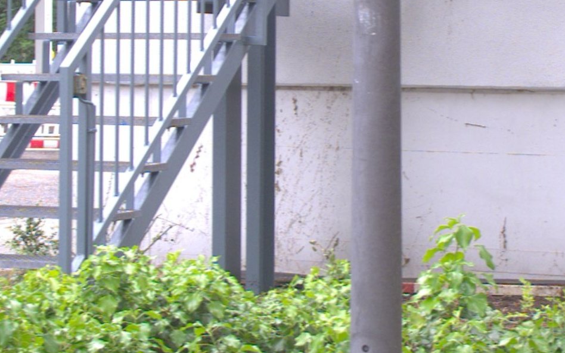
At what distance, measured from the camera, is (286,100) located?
10515mm

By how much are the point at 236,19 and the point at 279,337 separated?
2283mm

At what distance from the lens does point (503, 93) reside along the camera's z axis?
423 inches

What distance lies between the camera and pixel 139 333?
7.19m

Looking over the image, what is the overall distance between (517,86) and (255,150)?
4.98 ft

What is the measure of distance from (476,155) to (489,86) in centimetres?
38

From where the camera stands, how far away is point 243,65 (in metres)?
9.45

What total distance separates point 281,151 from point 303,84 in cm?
70

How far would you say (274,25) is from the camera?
9503 mm

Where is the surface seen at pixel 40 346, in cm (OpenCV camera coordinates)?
(-75, 53, 637)

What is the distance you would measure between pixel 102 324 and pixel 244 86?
12.2 ft

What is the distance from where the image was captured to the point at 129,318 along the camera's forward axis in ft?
22.5

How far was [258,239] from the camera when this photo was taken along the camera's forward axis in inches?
441

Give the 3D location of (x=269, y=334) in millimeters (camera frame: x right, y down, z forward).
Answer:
(-46, 557, 7273)

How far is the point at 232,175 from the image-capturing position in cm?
1052

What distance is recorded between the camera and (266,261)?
10406mm

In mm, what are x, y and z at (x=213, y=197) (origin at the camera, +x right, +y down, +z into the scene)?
(-386, 120, 11511)
